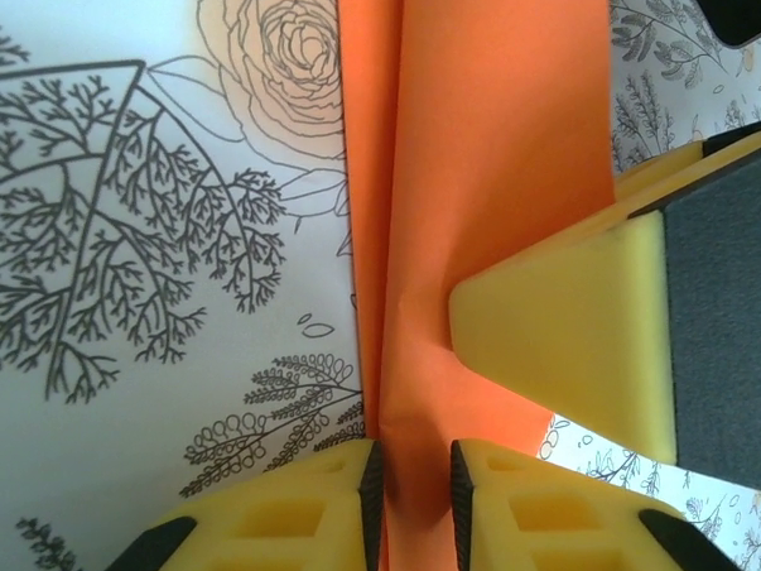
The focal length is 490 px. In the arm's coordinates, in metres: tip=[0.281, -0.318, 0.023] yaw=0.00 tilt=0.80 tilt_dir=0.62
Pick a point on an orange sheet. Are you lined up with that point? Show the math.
Orange sheet: pixel (500, 159)
Going straight down, the gripper lands at: (415, 459)
Error right in the image ≈ 0.011 m
Error up in the image ≈ 0.056 m
Image right, in the arm's axes = (cos(yaw), sin(yaw)) = (cos(0.00), sin(0.00)) = (1.000, 0.000)
Image up, in the arm's axes = (-sin(yaw), cos(yaw)) = (0.000, 1.000)
Move = error right · image right + error up · image up = 0.011 · (1.000, 0.000) + 0.056 · (0.000, 1.000) = (0.011, 0.056) m
Target = tip + move = (0.281, -0.318) + (0.011, 0.056) = (0.292, -0.262) m
Length of the move = √(0.011² + 0.056²) = 0.057 m
Lined up (within 0.02 m)? 0.057 ≥ 0.02, so no
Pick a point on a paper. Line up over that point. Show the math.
Paper: pixel (178, 326)
Going straight down, the gripper lands at: (415, 459)
Error right in the image ≈ -0.040 m
Error up in the image ≈ 0.028 m
Image right, in the arm's axes = (cos(yaw), sin(yaw)) = (cos(0.00), sin(0.00)) = (1.000, 0.000)
Image up, in the arm's axes = (-sin(yaw), cos(yaw)) = (0.000, 1.000)
Move = error right · image right + error up · image up = -0.040 · (1.000, 0.000) + 0.028 · (0.000, 1.000) = (-0.040, 0.028) m
Target = tip + move = (0.281, -0.318) + (-0.040, 0.028) = (0.241, -0.290) m
Length of the move = √((-0.040)² + 0.028²) = 0.049 m
Lined up already (within 0.02 m)? 0.049 ≥ 0.02, so no
